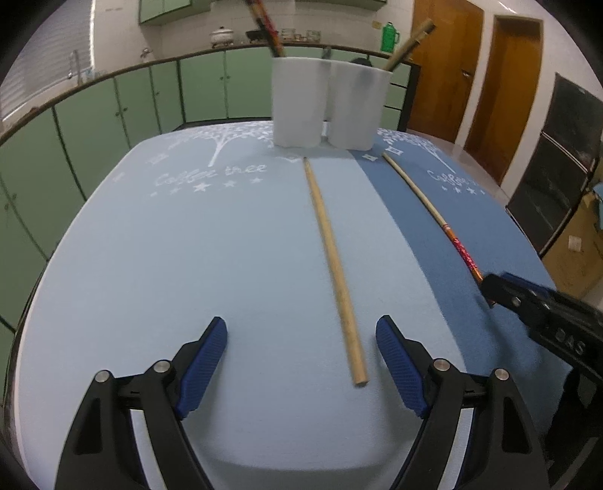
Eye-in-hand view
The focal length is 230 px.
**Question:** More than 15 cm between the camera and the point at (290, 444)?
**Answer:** no

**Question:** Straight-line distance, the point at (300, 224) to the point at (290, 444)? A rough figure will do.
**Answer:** approx. 15 cm

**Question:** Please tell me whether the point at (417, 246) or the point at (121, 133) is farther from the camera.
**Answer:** the point at (121, 133)

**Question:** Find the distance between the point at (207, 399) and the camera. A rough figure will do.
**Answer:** approx. 9 cm

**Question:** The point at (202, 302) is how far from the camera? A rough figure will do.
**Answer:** approx. 13 cm

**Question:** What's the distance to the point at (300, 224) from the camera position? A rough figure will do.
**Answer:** approx. 18 cm

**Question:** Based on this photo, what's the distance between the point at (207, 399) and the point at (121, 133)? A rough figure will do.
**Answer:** approx. 171 cm

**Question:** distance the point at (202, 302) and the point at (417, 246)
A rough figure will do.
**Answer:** approx. 17 cm

